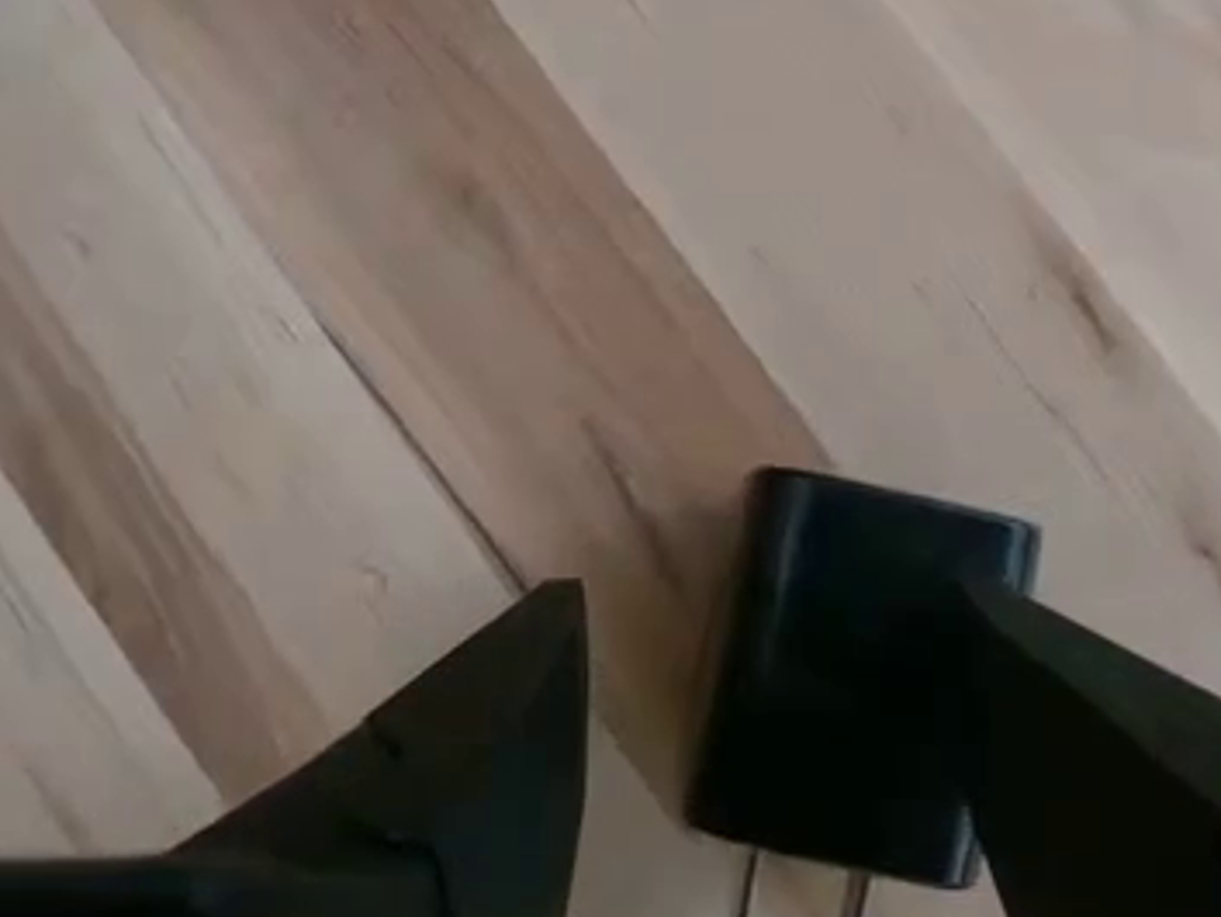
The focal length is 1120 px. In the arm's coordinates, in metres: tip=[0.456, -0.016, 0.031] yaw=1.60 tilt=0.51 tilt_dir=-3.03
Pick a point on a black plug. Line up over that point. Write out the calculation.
Black plug: pixel (859, 679)
Spot straight below the gripper: (790, 619)
Gap right in the picture ~ 0.008 m
Gap up in the picture ~ -0.006 m
Picture right, in the arm's axes = (cos(yaw), sin(yaw)) = (cos(1.60), sin(1.60)) = (-0.029, 1.000)
Picture up, in the arm's axes = (-sin(yaw), cos(yaw)) = (-1.000, -0.029)
Move = gap right * picture right + gap up * picture up = 0.008 * (-0.029, 1.000) + (-0.006) * (-1.000, -0.029) = (0.006, 0.008) m
New position = tip + move = (0.456, -0.016) + (0.006, 0.008) = (0.462, -0.008) m
Length of the move = sqrt(0.006**2 + 0.008**2) = 0.010 m
Lined up before the move (within 0.02 m)? 0.010 < 0.02, so yes
